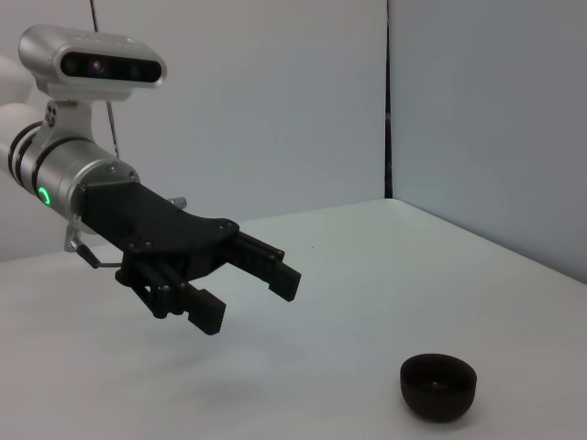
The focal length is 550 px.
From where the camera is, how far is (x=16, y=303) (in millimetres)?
598

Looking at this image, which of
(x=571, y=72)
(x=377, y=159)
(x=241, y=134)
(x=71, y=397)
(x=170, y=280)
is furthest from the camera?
(x=377, y=159)

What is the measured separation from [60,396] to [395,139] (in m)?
0.617

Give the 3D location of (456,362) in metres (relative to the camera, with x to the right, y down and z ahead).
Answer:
(0.115, 0.104, 0.410)

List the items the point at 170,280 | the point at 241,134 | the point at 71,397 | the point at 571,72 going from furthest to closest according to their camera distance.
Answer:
the point at 241,134, the point at 571,72, the point at 71,397, the point at 170,280

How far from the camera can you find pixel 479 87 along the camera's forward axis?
2.230 feet

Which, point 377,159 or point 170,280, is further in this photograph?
point 377,159

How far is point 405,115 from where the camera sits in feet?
2.744

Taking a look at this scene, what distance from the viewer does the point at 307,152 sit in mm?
835

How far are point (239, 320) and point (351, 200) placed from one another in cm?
40.4

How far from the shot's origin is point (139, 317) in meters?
0.554

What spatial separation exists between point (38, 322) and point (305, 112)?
0.453m

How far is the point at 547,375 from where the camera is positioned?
43.2 cm

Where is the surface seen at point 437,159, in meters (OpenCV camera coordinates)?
(0.195, -0.087, 0.786)

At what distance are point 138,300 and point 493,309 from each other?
14.22 inches

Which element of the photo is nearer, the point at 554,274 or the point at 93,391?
the point at 93,391

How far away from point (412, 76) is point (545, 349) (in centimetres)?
46.3

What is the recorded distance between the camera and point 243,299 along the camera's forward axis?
582mm

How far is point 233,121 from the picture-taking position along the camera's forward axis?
77.6cm

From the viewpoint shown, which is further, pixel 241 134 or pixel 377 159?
pixel 377 159

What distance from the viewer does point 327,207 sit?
0.880 meters

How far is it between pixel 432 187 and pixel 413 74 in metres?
0.164

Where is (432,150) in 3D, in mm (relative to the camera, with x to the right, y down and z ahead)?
(189, -101, 793)
